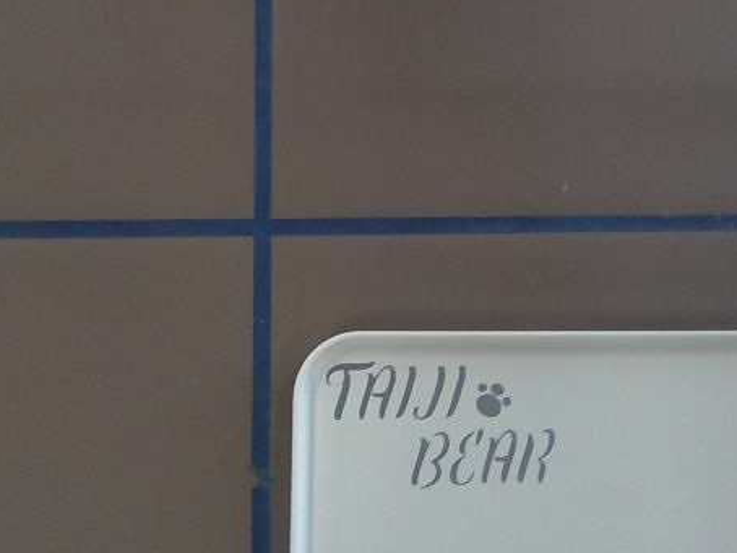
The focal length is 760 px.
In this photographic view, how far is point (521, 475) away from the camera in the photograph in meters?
0.425

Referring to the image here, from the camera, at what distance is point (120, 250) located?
418 millimetres

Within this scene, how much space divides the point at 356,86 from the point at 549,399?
21.1cm

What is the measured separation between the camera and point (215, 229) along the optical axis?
1.385 ft

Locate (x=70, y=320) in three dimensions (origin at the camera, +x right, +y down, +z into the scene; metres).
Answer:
(-0.161, 0.024, 0.413)

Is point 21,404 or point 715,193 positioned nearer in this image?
point 21,404

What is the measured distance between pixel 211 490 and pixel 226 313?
0.313ft

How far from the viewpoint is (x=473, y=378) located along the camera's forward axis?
42.7 centimetres

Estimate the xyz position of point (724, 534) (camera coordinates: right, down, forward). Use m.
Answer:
(0.203, 0.147, 0.432)

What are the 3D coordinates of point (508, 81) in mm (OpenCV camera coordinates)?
(83, -115, 440)

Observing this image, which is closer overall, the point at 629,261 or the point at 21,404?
the point at 21,404

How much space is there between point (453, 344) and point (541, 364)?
0.170 ft

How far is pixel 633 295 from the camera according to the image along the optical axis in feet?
1.436

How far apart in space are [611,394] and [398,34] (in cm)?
24.2

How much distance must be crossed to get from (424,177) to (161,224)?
0.492 ft

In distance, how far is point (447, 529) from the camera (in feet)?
1.379

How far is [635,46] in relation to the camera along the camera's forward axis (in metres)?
0.447

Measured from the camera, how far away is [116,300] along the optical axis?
1.365ft

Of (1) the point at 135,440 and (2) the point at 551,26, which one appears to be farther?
(2) the point at 551,26

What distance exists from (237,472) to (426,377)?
11.5cm

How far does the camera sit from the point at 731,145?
17.62 inches
